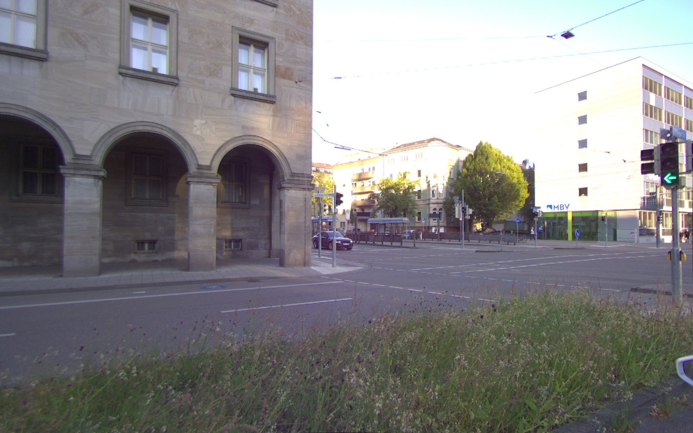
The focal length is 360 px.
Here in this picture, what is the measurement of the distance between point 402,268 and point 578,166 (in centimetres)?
5049

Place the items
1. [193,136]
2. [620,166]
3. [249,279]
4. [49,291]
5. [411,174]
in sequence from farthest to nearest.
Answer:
1. [411,174]
2. [620,166]
3. [193,136]
4. [249,279]
5. [49,291]

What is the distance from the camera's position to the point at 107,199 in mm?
14514

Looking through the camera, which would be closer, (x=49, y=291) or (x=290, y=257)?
(x=49, y=291)

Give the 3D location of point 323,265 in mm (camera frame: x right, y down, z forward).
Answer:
(-1086, 1882, 14969)

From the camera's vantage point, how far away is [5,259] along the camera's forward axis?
12.9 meters

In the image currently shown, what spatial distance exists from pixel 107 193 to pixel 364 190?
6238 centimetres

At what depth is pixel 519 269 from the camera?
13824mm

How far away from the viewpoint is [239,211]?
56.3 ft

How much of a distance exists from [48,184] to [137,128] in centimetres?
507

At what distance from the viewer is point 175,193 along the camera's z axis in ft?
51.8

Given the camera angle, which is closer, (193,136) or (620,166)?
(193,136)

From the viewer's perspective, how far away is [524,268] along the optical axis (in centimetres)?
1442

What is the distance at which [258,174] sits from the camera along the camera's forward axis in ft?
57.9

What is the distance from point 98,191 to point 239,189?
5.70 metres

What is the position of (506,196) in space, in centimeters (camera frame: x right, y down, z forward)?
(2658, -363, 5992)

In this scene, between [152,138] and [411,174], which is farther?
[411,174]

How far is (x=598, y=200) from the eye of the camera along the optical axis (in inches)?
1920

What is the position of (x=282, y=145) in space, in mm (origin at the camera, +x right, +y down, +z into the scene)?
(-2754, -2930, 14686)

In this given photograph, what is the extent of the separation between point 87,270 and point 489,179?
5262 cm

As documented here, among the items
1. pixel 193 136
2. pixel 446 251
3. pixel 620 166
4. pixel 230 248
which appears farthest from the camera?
pixel 620 166

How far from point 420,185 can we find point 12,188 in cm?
5811

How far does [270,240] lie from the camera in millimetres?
17772
